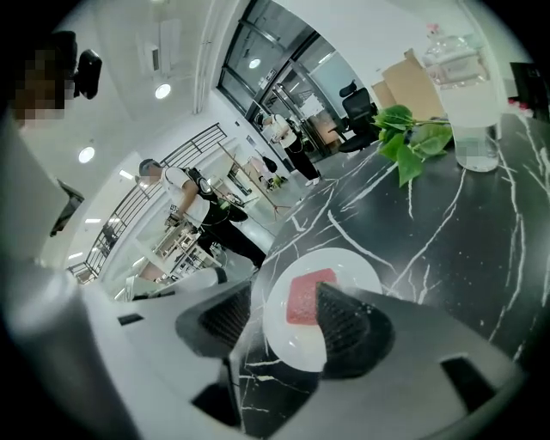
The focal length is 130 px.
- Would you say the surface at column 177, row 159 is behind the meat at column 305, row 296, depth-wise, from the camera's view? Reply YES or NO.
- YES
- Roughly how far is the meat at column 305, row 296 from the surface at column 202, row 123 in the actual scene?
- approx. 571.1 centimeters
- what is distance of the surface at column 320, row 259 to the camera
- approx. 17.6 centimeters
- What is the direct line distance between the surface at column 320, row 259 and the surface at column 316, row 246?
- approx. 4.2 centimeters
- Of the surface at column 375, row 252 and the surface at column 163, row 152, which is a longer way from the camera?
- the surface at column 163, row 152
